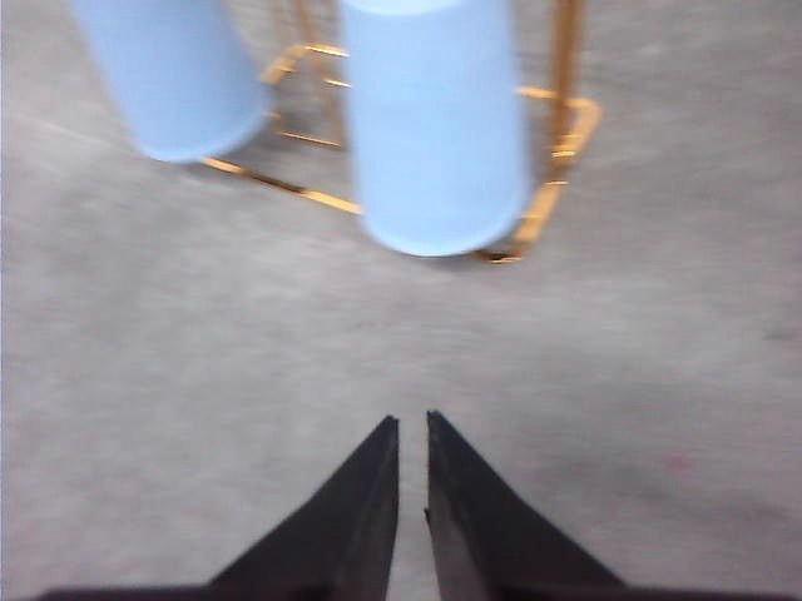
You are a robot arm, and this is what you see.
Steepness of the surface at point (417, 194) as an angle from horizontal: 80°
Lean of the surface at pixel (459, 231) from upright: 11°
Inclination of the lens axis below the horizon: 57°
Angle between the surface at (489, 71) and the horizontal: 82°
